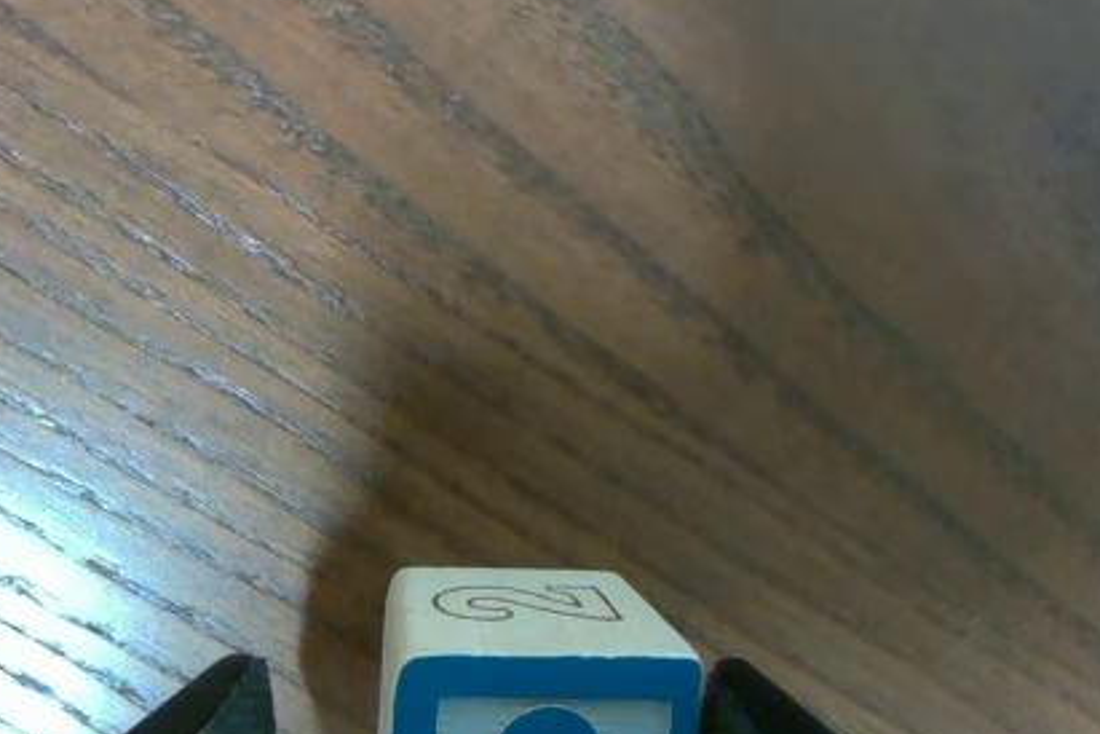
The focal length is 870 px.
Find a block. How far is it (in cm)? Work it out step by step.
Position in the image: (539, 668)
Endpoints: (381, 723), (697, 723)
Span in pixels = 697 - 381 = 316 px
Real span ≈ 3.0 cm
Depth = focal length * real span / span in pixels = 870 * 3.0 / 316 = 8.3 cm
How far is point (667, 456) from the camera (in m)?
0.115
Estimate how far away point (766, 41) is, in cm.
11.2
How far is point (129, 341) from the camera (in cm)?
10.6
